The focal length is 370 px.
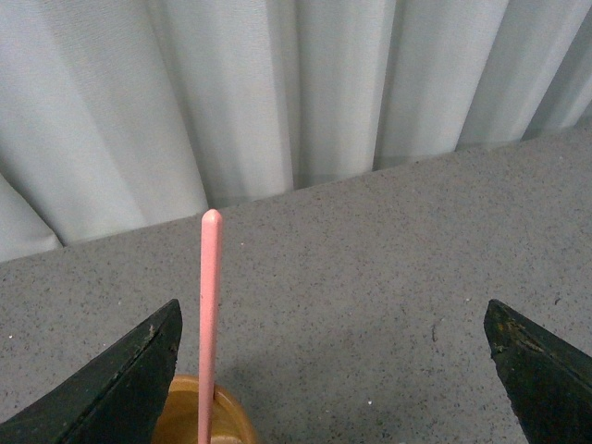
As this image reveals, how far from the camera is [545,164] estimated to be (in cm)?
48.1

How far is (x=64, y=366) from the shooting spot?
0.324 m

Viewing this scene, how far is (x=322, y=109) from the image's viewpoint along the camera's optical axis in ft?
1.462

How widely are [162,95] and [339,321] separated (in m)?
0.266

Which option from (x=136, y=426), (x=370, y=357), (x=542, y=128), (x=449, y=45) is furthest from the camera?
(x=542, y=128)

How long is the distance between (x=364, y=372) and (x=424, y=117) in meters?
0.338

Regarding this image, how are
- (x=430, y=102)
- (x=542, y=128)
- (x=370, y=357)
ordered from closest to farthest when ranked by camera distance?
1. (x=370, y=357)
2. (x=430, y=102)
3. (x=542, y=128)

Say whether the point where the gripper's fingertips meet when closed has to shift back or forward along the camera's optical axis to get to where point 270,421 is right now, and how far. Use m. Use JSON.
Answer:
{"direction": "forward", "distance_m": 0.189}

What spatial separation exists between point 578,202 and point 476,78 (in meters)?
0.192

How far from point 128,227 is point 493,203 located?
1.426 feet

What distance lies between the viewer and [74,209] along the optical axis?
0.406 m

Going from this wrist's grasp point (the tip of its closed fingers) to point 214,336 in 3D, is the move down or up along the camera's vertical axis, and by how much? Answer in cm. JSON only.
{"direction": "down", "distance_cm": 2.5}

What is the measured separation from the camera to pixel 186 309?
0.357 metres

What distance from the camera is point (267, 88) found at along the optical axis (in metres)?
0.362

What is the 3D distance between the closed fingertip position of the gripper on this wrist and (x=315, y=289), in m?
0.271

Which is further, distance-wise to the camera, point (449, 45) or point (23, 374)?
point (449, 45)

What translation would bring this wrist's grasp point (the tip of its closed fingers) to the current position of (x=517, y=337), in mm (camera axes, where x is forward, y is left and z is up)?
(-14, -44, -4)

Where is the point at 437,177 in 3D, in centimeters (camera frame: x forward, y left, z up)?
(47.1, -18.0, 6.3)

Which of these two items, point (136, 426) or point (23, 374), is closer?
point (136, 426)

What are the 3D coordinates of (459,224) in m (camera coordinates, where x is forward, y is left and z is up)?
(0.418, -0.186, 0.002)

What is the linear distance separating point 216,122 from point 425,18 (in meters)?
0.259

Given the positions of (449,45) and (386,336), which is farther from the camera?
(449,45)

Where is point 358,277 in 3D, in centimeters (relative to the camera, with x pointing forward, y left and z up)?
(37.5, -6.3, -5.2)

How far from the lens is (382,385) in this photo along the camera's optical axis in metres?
0.305

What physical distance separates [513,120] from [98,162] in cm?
53.4

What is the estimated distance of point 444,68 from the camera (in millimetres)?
431

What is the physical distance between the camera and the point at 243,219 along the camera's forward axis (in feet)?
1.420
